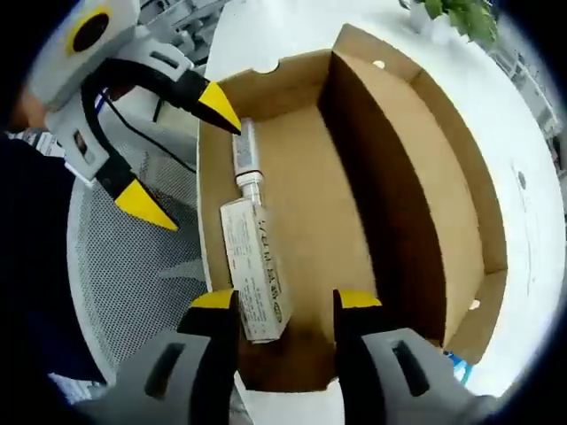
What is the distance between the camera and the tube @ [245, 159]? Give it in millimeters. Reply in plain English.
About 196 mm.

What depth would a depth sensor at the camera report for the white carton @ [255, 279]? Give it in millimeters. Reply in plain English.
It's about 134 mm away.

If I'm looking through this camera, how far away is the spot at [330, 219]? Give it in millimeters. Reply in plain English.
192 mm.

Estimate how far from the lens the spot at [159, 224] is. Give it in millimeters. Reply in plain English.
Its depth is about 103 mm.

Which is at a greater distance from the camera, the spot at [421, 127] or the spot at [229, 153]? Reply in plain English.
The spot at [229, 153], I'd say.

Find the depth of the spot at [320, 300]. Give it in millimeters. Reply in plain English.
That's 175 mm.

